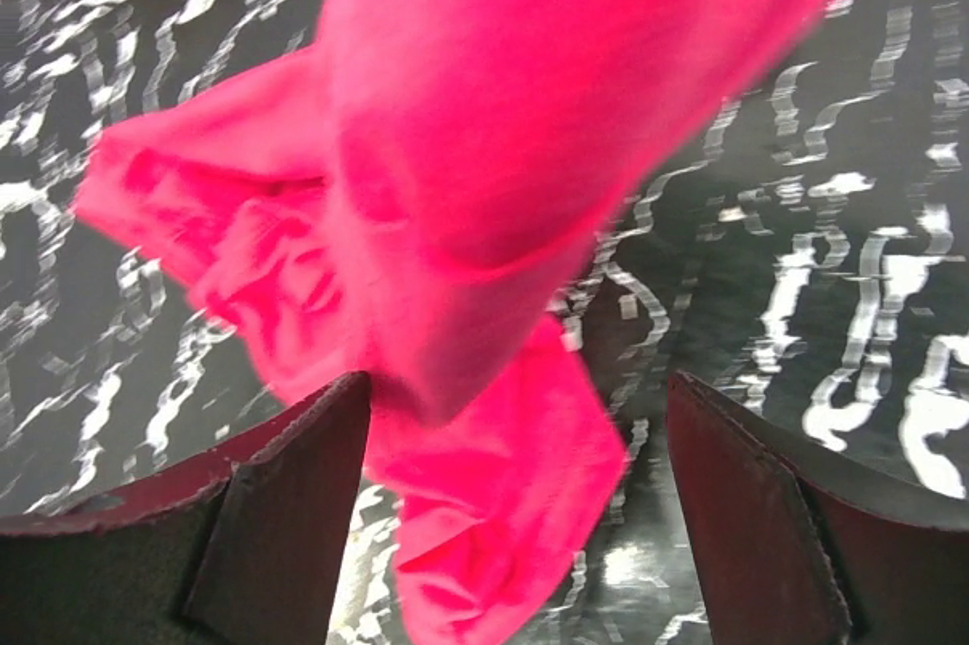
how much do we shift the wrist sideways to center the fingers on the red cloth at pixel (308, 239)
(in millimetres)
86 millimetres left
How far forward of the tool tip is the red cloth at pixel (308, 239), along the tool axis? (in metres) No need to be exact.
Approximately 0.11 metres
